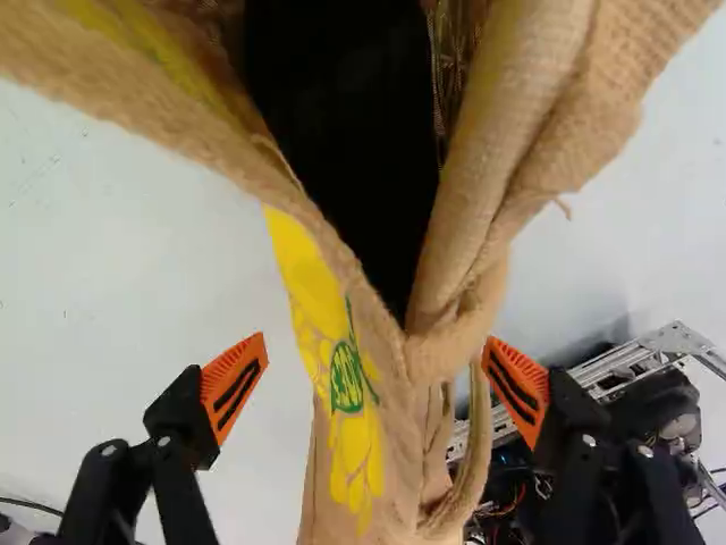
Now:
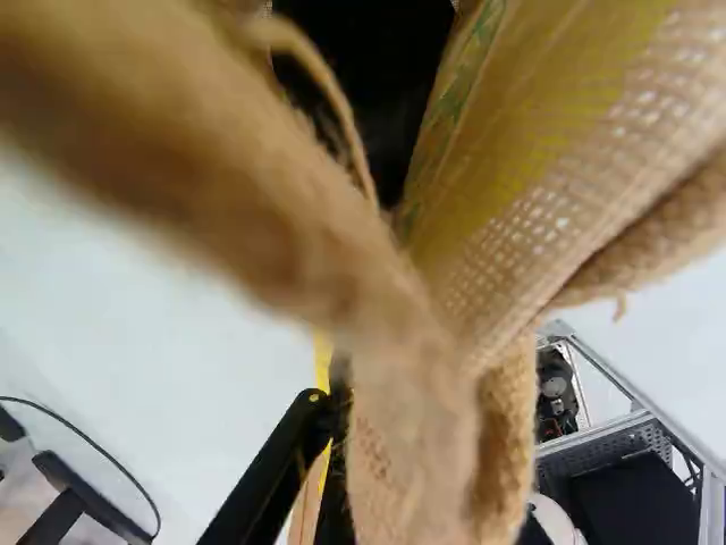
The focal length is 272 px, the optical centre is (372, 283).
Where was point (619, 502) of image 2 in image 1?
out of view
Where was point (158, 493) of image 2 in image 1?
out of view
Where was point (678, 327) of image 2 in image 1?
out of view
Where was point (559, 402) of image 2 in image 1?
[680, 441]
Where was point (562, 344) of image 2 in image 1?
[685, 362]
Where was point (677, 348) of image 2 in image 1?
out of view
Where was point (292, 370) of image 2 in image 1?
[291, 435]
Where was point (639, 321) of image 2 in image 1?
out of view
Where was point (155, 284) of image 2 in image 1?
[64, 365]
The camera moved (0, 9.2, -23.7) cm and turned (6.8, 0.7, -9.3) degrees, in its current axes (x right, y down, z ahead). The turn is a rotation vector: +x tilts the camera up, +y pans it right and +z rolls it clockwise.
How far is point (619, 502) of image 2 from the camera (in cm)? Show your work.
Match in image 1: out of view, so can't triangulate
Depth by eye ≈ 36.0 cm
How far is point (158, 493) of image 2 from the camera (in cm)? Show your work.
Match in image 1: out of view, so can't triangulate
Depth by eye ≈ 97.9 cm
